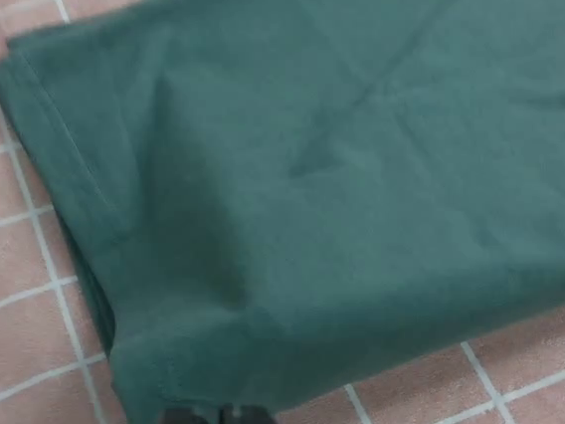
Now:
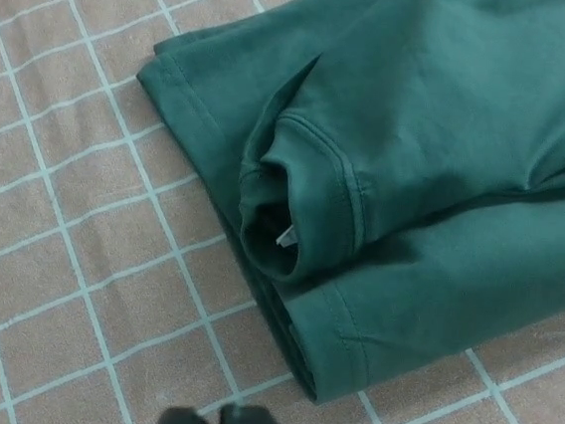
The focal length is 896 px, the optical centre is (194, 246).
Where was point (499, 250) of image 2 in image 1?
[511, 256]
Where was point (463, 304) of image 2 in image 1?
[469, 315]
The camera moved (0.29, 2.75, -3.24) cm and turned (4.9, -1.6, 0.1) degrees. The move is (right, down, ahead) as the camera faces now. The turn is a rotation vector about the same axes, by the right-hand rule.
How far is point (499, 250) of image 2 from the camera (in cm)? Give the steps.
Same point in image 1: (511, 256)
Lens distortion: small
Without the rotation = (511, 256) rotated by (-4.9, 1.6, -0.1) degrees = (541, 333)
Parallax in y = 333 − 250 = 83 px
Pixels from centre = 333 − 246 = 87 px
Depth = (focal length × move down − pixels from centre × move ahead) ÷ parallax = (896 × 2.75 − 87 × (-3.24)) ÷ 83 = (2464 − (-281.88)) ÷ 83 = 2745.88 ÷ 83 = 33.1 cm
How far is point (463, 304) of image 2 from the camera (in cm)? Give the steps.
Same point in image 1: (469, 315)
Lens distortion: small
Without the rotation = (469, 315) rotated by (-4.9, 1.6, -0.1) degrees = (500, 393)
Parallax in y = 393 − 304 = 89 px
Pixels from centre = 393 − 246 = 147 px
Depth = (focal length × move down − pixels from centre × move ahead) ÷ parallax = (896 × 2.75 − 147 × (-3.24)) ÷ 89 = (2464 − (-476.28)) ÷ 89 = 2940.28 ÷ 89 = 33.0 cm
